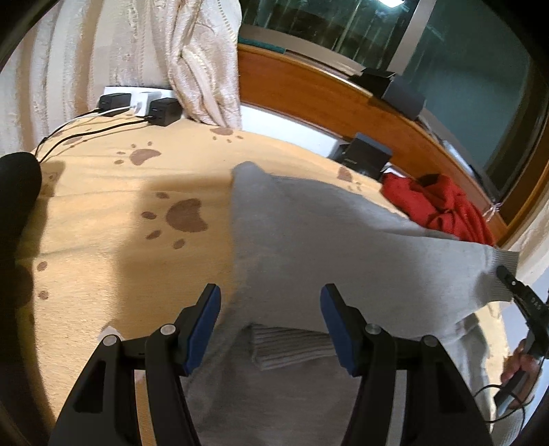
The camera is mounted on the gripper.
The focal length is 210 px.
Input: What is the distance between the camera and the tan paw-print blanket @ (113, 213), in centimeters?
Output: 15.7
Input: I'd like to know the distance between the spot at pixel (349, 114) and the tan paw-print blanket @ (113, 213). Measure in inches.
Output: 15.4
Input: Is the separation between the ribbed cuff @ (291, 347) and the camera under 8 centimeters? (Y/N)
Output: N
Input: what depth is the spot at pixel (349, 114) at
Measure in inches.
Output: 12.8
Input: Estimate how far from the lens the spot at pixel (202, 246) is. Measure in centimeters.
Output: 17.1
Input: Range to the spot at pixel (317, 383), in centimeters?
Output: 11.5
